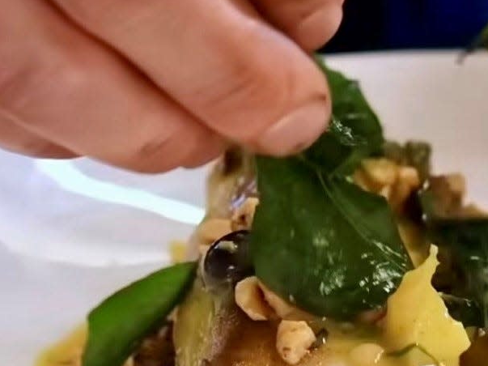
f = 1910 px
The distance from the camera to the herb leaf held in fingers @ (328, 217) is 359 millimetres.
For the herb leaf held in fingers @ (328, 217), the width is 26 millimetres.
